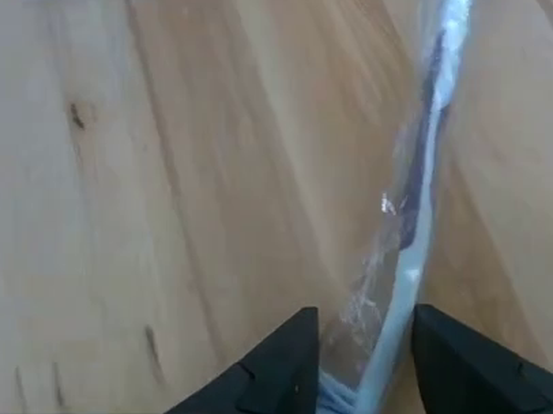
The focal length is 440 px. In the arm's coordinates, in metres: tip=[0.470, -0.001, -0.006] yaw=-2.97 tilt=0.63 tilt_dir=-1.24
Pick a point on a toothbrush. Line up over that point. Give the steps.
Toothbrush: pixel (416, 252)
Going straight down, the gripper lands at: (370, 317)
Gap right in the image ≈ 0.012 m
Gap up in the image ≈ 0.016 m
Image right, in the arm's axes = (cos(yaw), sin(yaw)) = (cos(-2.97), sin(-2.97)) = (-0.985, -0.171)
Image up, in the arm's axes = (-sin(yaw), cos(yaw)) = (0.171, -0.985)
Move = gap right × image right + gap up × image up = 0.012 × (-0.985, -0.171) + 0.016 × (0.171, -0.985) = (-0.009, -0.018) m
Goal = tip + move = (0.470, -0.001) + (-0.009, -0.018) = (0.461, -0.019) m
Length of the move = √((-0.009)² + (-0.018)²) = 0.02012 m
Lined up before the move (within 0.02 m)? 0.02012 ≥ 0.02, so no
